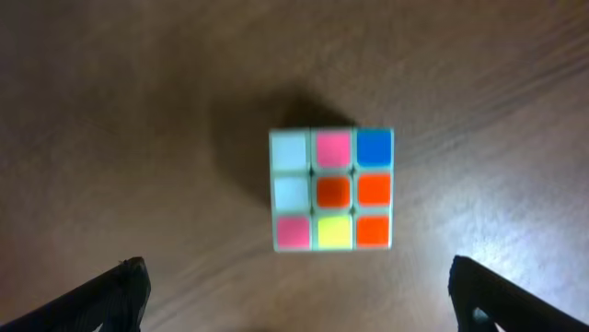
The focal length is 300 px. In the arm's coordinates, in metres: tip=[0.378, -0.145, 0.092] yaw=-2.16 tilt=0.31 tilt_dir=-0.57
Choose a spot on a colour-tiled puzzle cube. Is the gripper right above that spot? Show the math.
Colour-tiled puzzle cube: at (332, 171)
Going straight down, the gripper lands at: (292, 228)
Gap right in the picture ≈ 0.018 m
Gap up in the picture ≈ 0.027 m
Picture right, in the arm's axes = (cos(yaw), sin(yaw)) = (cos(-2.16), sin(-2.16)) = (-0.556, -0.831)
Picture up, in the arm's axes = (-sin(yaw), cos(yaw)) = (0.831, -0.556)
Move = gap right · picture right + gap up · picture up = 0.018 · (-0.556, -0.831) + 0.027 · (0.831, -0.556) = (0.012, -0.030) m
New position = tip + move = (0.378, -0.145) + (0.012, -0.030) = (0.390, -0.175) m
Length of the move = √(0.012² + (-0.030)²) = 0.032 m
Lined up (within 0.02 m)? 0.032 ≥ 0.02, so no
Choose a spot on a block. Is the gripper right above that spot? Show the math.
Block: at (334, 225)
Going straight down, the gripper lands at: (292, 228)
Gap right in the picture ≈ 0.020 m
Gap up in the picture ≈ 0.001 m
Picture right, in the arm's axes = (cos(yaw), sin(yaw)) = (cos(-2.16), sin(-2.16)) = (-0.556, -0.831)
Picture up, in the arm's axes = (-sin(yaw), cos(yaw)) = (0.831, -0.556)
Move = gap right · picture right + gap up · picture up = 0.020 · (-0.556, -0.831) + 0.001 · (0.831, -0.556) = (-0.010, -0.017) m
New position = tip + move = (0.378, -0.145) + (-0.010, -0.017) = (0.368, -0.162) m
Length of the move = √((-0.010)² + (-0.017)²) = 0.01972 m
Lined up (within 0.02 m)? 0.01972 < 0.02, so yes
